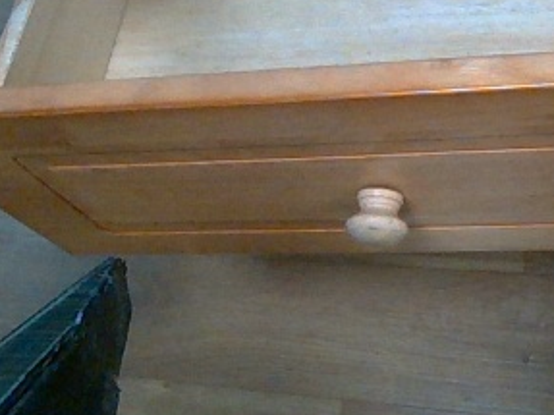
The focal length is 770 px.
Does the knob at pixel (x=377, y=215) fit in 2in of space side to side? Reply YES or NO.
YES
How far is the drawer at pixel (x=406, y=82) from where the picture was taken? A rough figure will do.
Approx. 25cm
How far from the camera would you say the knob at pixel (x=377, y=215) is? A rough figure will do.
Approx. 30cm
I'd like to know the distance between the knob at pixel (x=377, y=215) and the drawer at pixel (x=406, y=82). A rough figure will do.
Approx. 8cm
